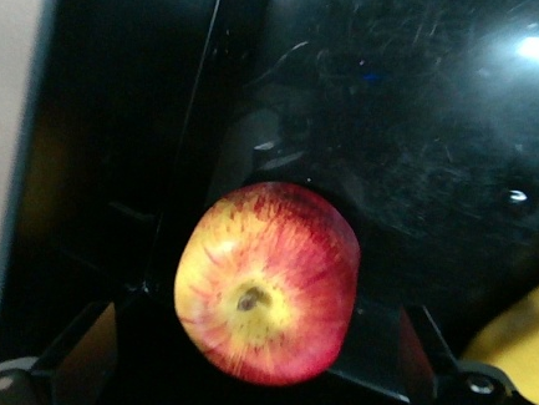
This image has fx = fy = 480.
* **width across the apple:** 6.2 cm
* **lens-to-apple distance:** 16.2 cm
